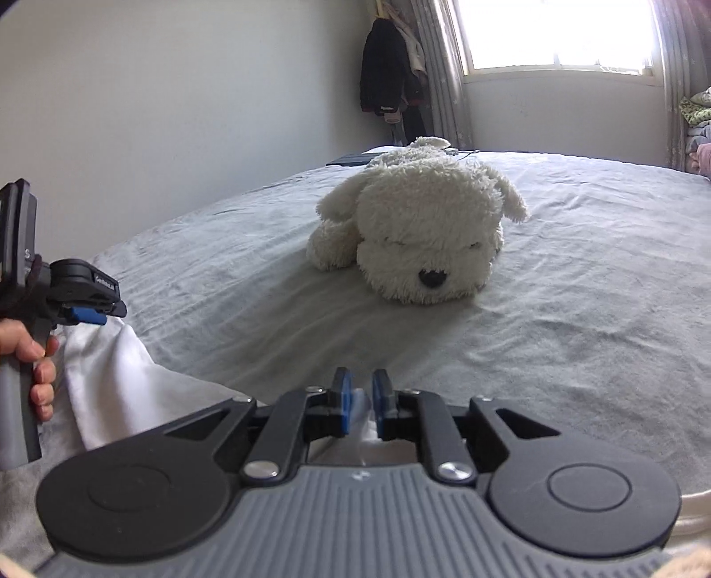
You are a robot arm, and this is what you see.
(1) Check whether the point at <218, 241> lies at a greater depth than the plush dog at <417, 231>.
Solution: yep
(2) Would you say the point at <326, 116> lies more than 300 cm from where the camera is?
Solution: nope
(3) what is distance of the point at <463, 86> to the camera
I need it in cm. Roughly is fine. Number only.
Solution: 193
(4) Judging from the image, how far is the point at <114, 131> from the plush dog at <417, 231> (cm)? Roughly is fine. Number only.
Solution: 168
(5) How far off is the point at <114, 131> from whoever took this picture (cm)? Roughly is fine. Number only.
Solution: 113
